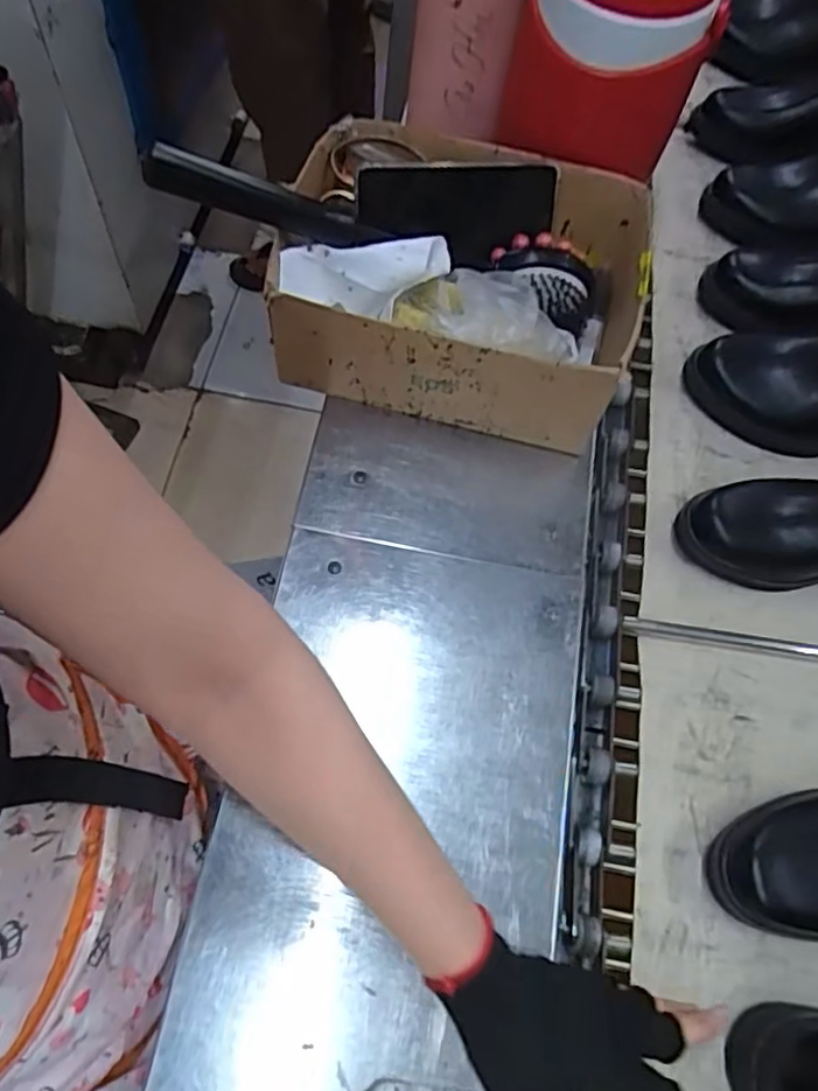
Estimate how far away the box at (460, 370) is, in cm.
58.6
